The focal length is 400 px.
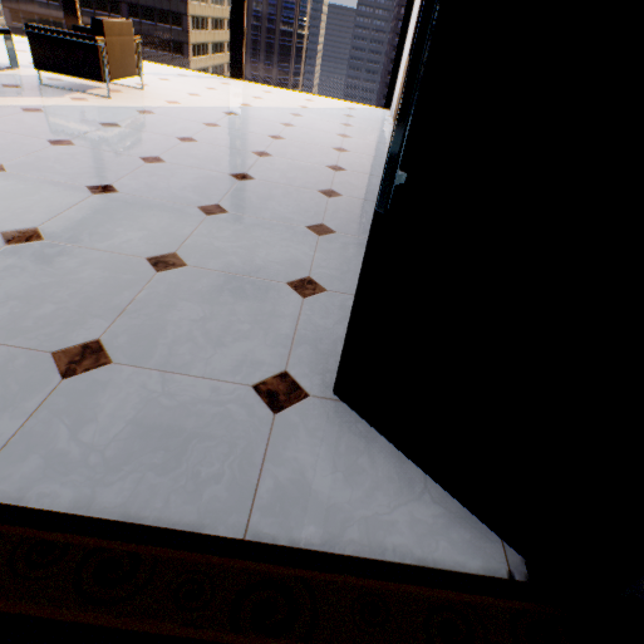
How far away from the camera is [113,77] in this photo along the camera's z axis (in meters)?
4.74

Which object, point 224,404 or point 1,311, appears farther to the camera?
point 1,311

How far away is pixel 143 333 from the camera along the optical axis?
1707 mm

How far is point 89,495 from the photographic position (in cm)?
118

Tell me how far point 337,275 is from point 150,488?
1.44 metres

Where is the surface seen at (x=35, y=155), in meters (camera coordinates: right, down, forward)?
(-2.14, -1.26, 3.04)

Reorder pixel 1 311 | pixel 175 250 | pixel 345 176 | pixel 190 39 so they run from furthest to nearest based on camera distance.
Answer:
pixel 190 39 > pixel 345 176 > pixel 175 250 > pixel 1 311

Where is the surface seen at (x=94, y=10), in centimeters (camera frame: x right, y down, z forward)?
(-3190, -4391, 5511)

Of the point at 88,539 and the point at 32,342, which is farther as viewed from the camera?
the point at 32,342

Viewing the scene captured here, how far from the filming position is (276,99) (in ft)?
21.1

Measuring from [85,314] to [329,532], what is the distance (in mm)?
1325

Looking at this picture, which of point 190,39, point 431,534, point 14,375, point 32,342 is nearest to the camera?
point 431,534

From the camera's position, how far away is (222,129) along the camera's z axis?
4420 mm

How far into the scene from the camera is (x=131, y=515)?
1.15m

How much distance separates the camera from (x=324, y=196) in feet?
10.7

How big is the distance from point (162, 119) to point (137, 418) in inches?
161

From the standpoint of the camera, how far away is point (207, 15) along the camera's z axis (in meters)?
60.3

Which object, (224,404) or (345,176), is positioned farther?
(345,176)

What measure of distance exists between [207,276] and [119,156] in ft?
6.39

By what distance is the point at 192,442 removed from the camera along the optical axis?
53.0 inches

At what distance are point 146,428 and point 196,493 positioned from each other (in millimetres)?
295

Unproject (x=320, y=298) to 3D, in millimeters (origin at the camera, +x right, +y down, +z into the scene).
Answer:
(-3, -131, 2094)

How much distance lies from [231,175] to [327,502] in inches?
112
